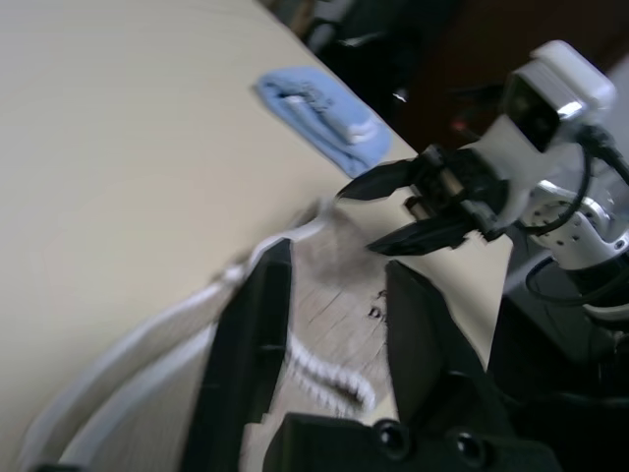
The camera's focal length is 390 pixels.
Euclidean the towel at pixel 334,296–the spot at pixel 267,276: 0.228 meters
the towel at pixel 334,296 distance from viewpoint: 0.323 meters
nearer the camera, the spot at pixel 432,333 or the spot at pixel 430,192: the spot at pixel 432,333
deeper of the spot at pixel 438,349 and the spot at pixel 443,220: the spot at pixel 443,220
